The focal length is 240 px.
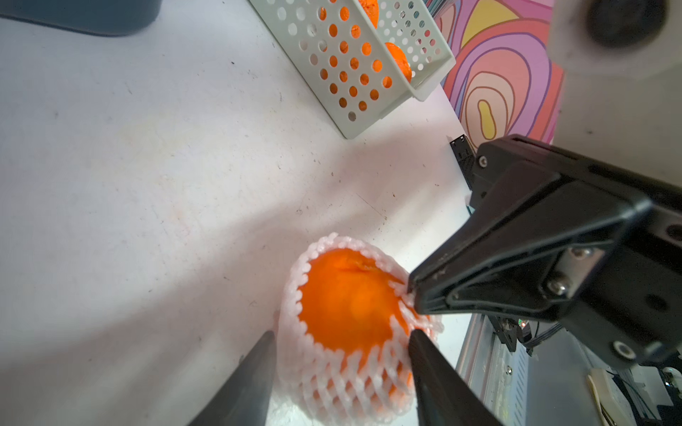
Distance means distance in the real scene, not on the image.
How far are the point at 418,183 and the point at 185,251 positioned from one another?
0.277m

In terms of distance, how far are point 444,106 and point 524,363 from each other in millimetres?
467

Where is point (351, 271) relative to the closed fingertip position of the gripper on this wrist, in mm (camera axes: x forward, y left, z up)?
(20, -4, 22)

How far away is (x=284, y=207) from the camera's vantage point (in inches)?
6.71

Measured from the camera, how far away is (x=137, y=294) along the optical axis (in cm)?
10.5

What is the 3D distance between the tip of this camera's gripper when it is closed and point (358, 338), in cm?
0.7

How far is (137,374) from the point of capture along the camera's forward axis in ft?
0.320

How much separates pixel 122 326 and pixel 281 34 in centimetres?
23.4

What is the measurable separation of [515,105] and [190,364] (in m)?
0.706

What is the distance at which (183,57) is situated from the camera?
15.7 centimetres

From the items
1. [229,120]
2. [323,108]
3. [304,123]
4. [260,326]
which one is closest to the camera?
[260,326]

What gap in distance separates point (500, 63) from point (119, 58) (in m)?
0.678

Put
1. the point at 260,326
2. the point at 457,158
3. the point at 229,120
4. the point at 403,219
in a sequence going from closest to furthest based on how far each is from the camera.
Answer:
the point at 260,326
the point at 229,120
the point at 403,219
the point at 457,158

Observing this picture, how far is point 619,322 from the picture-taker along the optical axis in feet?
0.342

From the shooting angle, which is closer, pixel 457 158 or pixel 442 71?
pixel 442 71

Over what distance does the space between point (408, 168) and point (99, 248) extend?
0.977ft

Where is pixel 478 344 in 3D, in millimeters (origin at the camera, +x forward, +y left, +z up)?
(284, -162, -151)

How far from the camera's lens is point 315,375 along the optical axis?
9.3cm

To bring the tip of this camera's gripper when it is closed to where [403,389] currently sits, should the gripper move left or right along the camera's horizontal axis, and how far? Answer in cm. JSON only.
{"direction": "right", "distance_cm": 2.3}

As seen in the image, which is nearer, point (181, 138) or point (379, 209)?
point (181, 138)

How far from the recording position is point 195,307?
117mm

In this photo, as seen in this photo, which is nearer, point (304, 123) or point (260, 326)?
point (260, 326)

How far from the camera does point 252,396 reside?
0.236 feet

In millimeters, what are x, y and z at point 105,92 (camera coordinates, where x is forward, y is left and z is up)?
(122, 122, 56)

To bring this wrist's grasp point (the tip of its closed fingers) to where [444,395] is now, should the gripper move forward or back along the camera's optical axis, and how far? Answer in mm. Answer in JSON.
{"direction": "back", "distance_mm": 31}

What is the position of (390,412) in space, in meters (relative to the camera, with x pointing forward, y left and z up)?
(0.088, -0.018, -0.071)

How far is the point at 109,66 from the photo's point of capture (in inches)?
5.02
